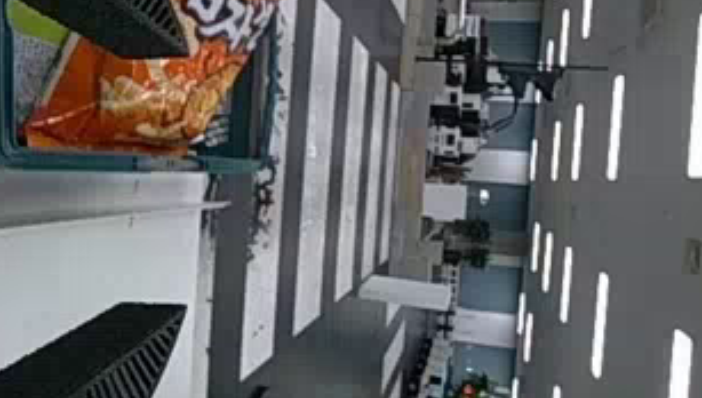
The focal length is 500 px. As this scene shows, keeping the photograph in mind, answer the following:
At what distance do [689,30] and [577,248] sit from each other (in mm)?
4339

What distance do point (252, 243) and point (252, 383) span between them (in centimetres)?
78.6

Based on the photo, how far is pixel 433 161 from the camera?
32.423 feet

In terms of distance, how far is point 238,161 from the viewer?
1.544 ft

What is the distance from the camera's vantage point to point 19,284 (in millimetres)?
425

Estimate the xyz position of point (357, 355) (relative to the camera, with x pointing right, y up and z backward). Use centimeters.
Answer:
(7.4, -162.6, -521.2)

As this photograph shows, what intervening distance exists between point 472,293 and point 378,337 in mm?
7830

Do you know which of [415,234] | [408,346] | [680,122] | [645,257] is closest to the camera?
[680,122]

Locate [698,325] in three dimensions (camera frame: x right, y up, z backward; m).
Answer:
(2.448, -0.895, -3.444)

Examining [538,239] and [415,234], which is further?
[538,239]

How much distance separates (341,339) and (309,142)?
2.065 metres

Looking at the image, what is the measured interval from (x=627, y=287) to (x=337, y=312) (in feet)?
10.139

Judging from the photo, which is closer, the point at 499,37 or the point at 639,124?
the point at 639,124

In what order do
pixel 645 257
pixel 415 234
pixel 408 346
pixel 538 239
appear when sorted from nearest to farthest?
pixel 645 257
pixel 415 234
pixel 408 346
pixel 538 239

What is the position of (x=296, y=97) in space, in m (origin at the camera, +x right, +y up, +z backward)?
(-0.329, 0.615, -2.977)

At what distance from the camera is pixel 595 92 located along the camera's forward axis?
719.4cm

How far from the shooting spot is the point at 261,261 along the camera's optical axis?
2704mm

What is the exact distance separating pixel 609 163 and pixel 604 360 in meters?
2.369

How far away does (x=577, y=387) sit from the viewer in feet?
22.727

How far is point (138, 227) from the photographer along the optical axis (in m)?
0.566

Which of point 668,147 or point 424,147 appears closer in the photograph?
point 668,147

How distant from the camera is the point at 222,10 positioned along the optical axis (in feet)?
1.163

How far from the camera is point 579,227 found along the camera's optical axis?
25.014 ft
